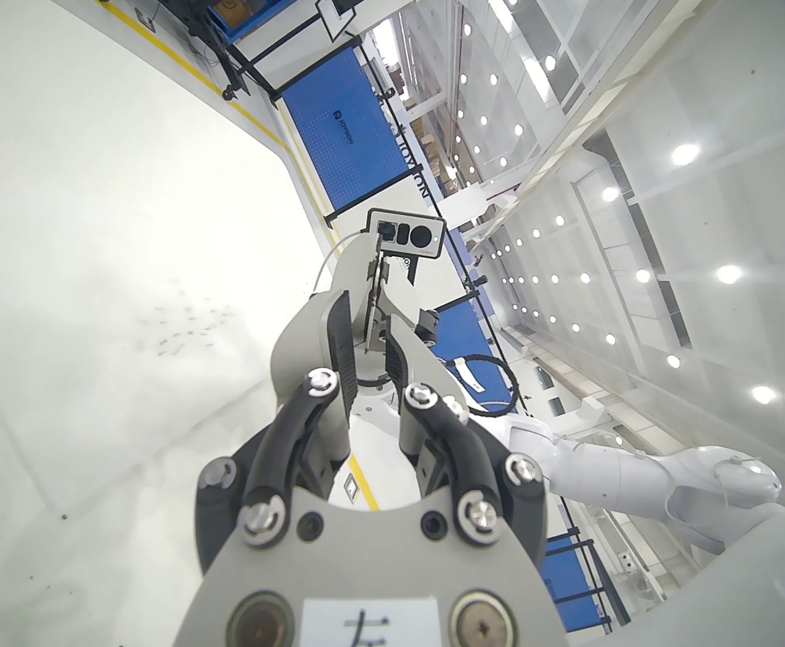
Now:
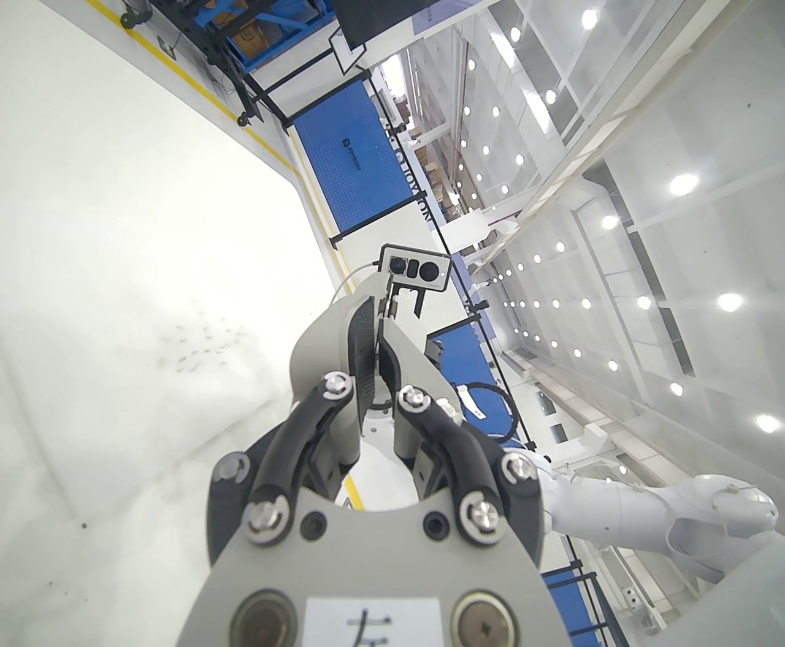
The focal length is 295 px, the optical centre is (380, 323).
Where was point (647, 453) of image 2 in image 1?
[643, 424]
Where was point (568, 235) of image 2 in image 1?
[568, 208]
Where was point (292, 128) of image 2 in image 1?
[280, 101]
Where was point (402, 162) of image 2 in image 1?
[397, 135]
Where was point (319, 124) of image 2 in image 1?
[309, 95]
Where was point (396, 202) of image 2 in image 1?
[391, 177]
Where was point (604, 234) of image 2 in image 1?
[604, 207]
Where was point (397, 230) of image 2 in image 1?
[393, 206]
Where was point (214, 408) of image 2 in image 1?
[200, 392]
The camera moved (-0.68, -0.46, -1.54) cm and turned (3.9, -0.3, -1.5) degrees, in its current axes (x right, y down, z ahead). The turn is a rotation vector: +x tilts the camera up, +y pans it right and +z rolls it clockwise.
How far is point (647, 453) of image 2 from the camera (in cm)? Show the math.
Match in image 1: (643, 424)
Lens distortion: too large to triangulate
Depth by eye ≈ 460.1 cm
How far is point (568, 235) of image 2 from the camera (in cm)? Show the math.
Match in image 1: (568, 208)
Lens distortion: small
With the camera's turn undone = (568, 208) rotated by (-3.9, 0.3, 1.5) degrees = (568, 235)
Shift in x = 568 − 568 = 0 px, too small to triangulate
Depth by eye ≈ 507.7 cm
